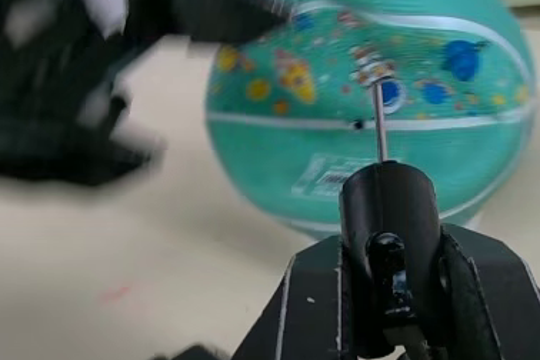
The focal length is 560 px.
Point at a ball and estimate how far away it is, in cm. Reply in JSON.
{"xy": [396, 15], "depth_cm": 24.6}
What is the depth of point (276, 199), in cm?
29.4
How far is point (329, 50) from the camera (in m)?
0.284
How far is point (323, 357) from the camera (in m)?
0.065
